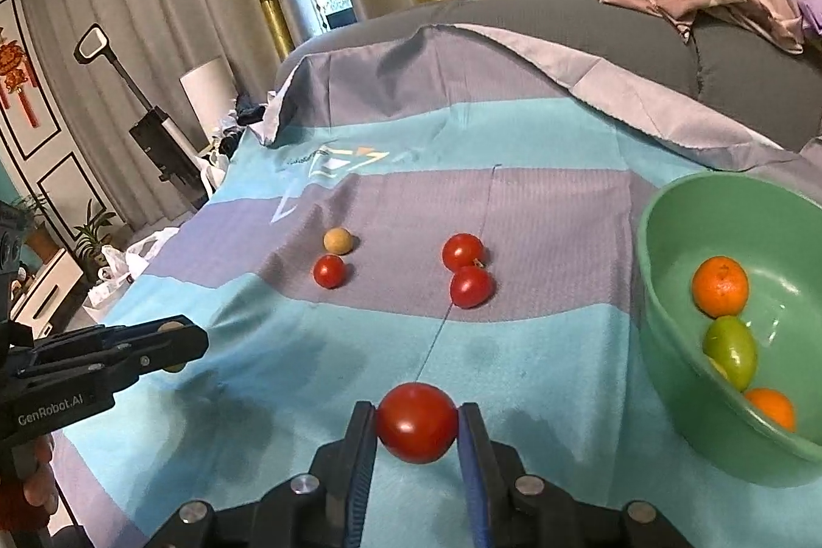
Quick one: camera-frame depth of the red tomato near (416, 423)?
0.111 meters
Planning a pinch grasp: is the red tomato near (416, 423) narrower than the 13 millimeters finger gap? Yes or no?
no
